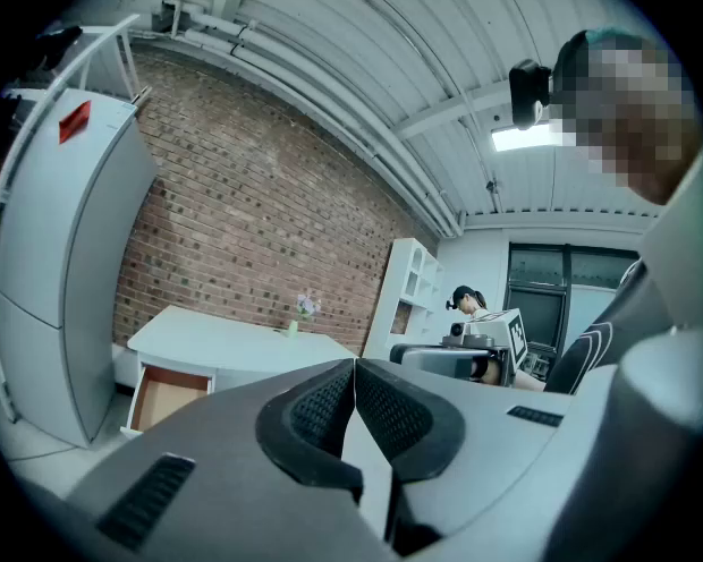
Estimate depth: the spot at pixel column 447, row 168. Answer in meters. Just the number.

1.836

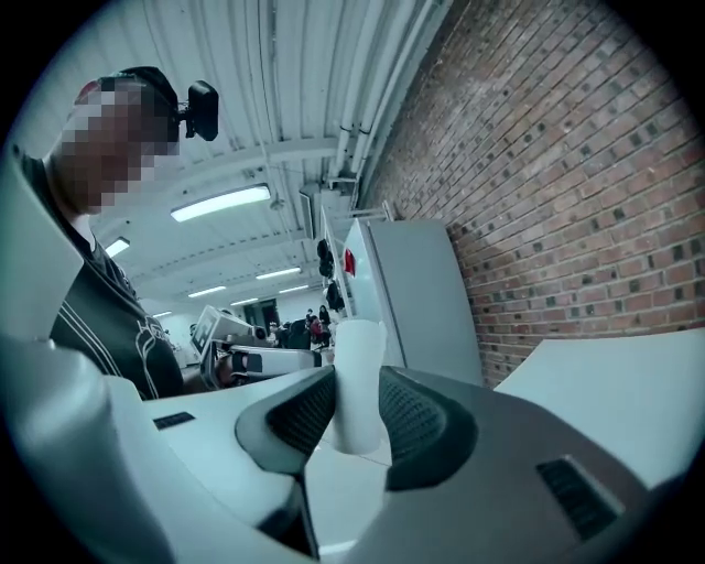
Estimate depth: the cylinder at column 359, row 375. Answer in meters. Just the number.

0.099

